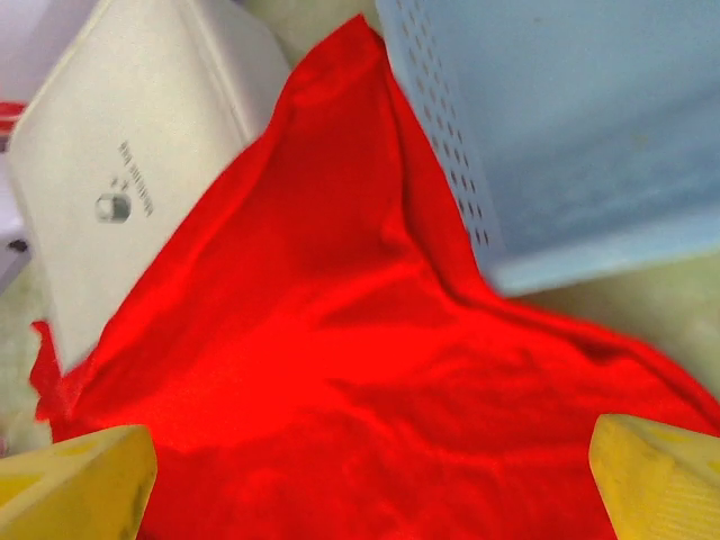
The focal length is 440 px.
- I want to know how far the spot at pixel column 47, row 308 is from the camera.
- Its depth is about 33 centimetres.
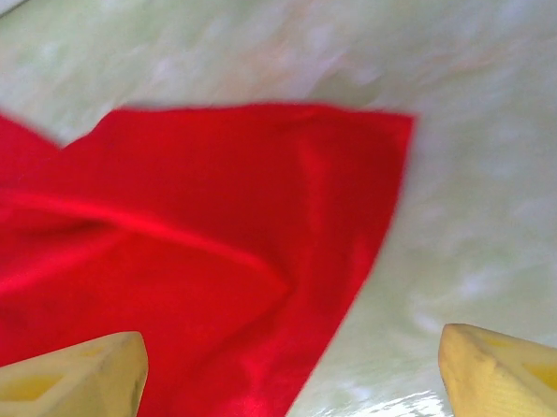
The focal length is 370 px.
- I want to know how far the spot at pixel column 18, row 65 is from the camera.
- Its depth is about 25 centimetres.
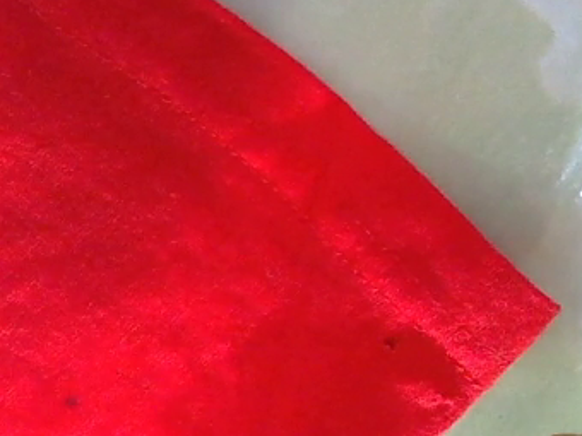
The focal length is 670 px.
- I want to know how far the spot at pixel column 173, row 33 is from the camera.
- Its depth is about 11 centimetres.
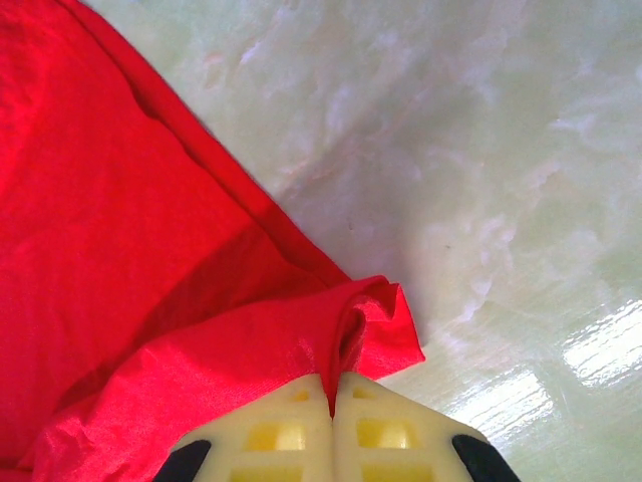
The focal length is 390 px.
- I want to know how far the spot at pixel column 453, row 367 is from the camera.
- Its depth is about 18 centimetres.
